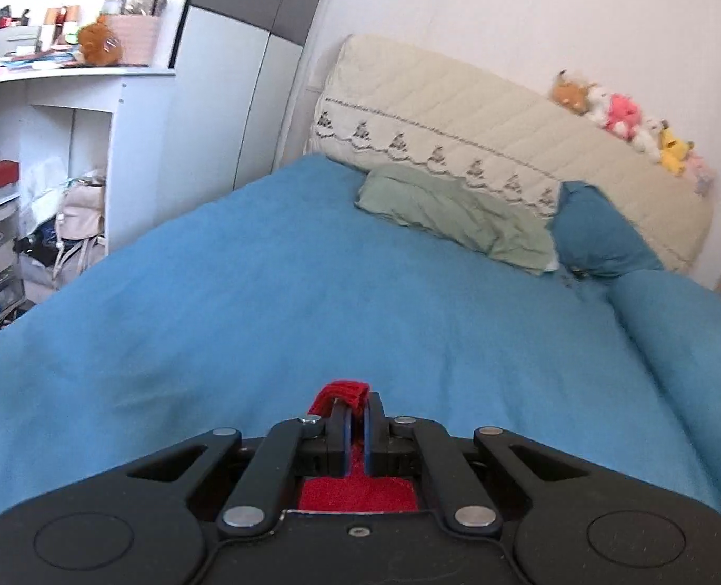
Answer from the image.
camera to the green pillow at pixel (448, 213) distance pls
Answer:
111.6 cm
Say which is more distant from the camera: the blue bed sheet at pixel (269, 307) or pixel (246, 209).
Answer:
pixel (246, 209)
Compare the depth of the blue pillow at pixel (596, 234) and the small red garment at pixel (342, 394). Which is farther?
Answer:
the blue pillow
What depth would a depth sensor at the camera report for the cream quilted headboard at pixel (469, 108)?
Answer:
132.2 cm
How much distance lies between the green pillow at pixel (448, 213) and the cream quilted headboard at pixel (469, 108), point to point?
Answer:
53.6 cm
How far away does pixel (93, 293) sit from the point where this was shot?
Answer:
44.4 cm
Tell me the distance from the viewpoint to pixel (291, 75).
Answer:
145.2 cm
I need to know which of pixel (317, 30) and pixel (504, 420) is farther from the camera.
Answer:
pixel (317, 30)
